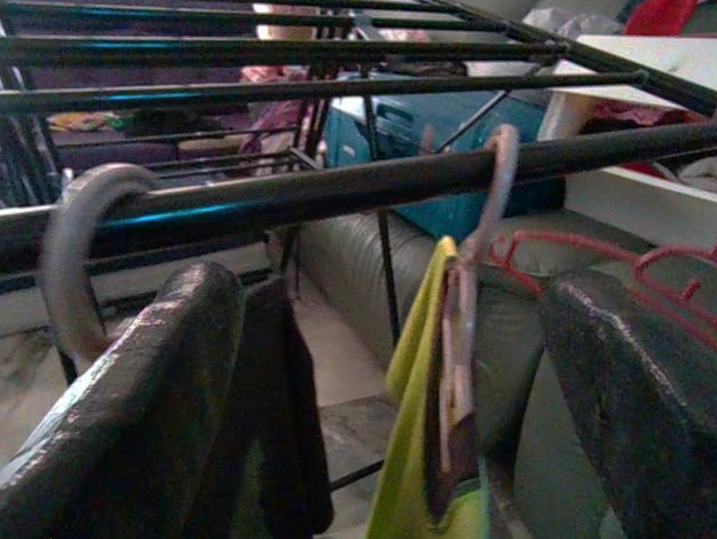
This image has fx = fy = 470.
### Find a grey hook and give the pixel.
column 502, row 189

